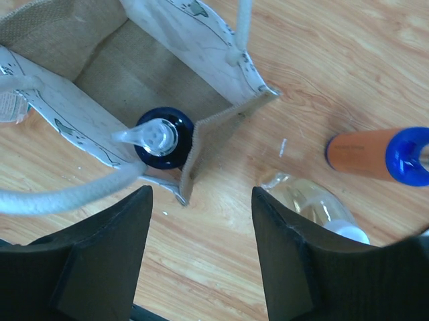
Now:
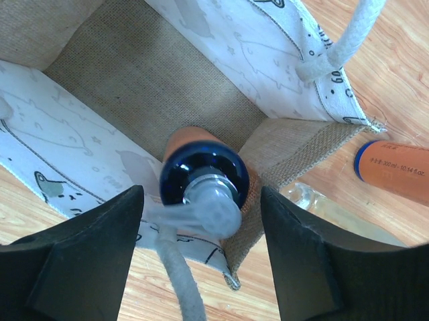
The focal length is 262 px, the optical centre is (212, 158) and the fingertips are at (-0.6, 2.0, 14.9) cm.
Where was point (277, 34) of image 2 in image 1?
[214, 37]
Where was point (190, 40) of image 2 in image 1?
[177, 56]
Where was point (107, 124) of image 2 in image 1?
[115, 119]
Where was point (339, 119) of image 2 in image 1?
[257, 90]
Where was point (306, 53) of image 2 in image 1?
[228, 46]
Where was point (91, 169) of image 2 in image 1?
[95, 132]
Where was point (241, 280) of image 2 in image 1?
[228, 260]
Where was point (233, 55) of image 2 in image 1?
[203, 62]
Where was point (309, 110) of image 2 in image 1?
[246, 90]
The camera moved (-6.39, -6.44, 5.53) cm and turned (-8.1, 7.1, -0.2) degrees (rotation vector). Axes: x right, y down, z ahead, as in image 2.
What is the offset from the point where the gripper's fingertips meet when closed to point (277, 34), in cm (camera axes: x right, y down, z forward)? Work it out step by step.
Same point in image 1: (214, 37)
Lens distortion: small
With the camera's turn undone = (214, 37) rotated by (8.1, -7.1, 0.2) degrees = (181, -13)
Parallax in x = 181 - 277 = -96 px
Pixels from centre = 181 - 212 = -31 px
Depth = (focal length · move right - pixels from centre · move ahead) / parallax = (262 · (-6.39) - (-31) · 5.53) / (-96) = (-1674.18 - (-171.43)) / (-96) = -1502.75 / (-96) = 15.7 cm
Right of the camera = (x - centre x) · depth / focal length = (277 - 212) · 15.7 / 262 = 3.9 cm
Down from the camera = (y - centre y) · depth / focal length = (34 - 158) · 15.7 / 262 = -7.4 cm
From the fingertips = (right, down, depth) - fingertips = (3.9, -7.4, 15.7) - (-0.6, 2.0, 14.9) = (4.5, -9.4, 0.8) cm
Would closing now pinch that exact spot? no
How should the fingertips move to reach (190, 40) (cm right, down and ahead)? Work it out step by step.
Same point in image 1: (177, 56)
Lens distortion: small
With the camera's turn undone = (177, 56) rotated by (8.1, -7.1, 0.2) degrees = (140, 7)
Parallax in x = 140 - 190 = -50 px
Pixels from centre = 140 - 212 = -72 px
Depth = (focal length · move right - pixels from centre · move ahead) / parallax = (262 · (-6.39) - (-72) · 5.53) / (-50) = (-1674.18 - (-398.16)) / (-50) = -1276.02 / (-50) = 25.5 cm
Right of the camera ≈ -2.2 cm
Down from the camera ≈ -11.6 cm
From the fingertips = (right, down, depth) - fingertips = (-2.2, -11.6, 25.5) - (-0.6, 2.0, 14.9) = (-1.6, -13.6, 10.6) cm
Would closing now pinch that exact spot? no
